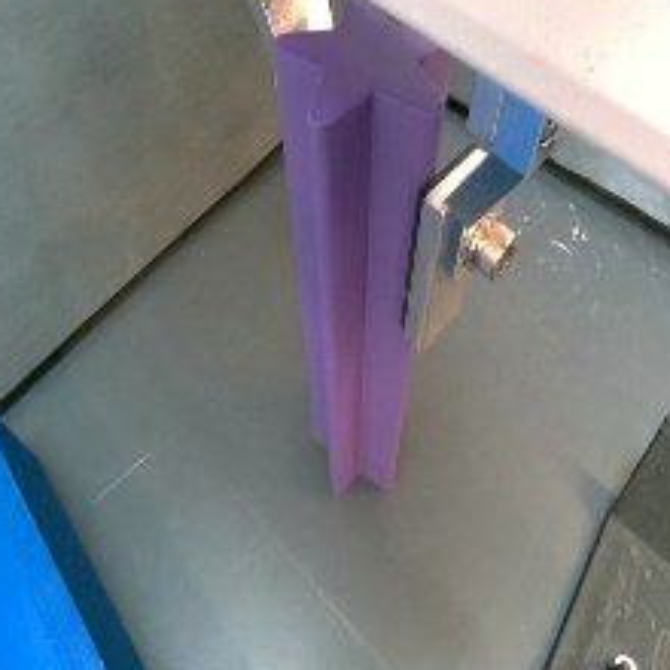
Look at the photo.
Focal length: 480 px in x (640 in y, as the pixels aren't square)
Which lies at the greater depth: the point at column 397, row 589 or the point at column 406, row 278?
point at column 397, row 589

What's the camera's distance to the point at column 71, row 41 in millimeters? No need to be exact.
252

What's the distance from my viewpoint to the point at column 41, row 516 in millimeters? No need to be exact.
177

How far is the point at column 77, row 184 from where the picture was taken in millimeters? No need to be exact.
255

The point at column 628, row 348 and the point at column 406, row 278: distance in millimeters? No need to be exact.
177

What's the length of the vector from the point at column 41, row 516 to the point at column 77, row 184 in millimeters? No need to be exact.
138

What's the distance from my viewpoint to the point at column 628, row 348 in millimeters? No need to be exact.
254

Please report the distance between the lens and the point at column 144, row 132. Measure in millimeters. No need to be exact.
274

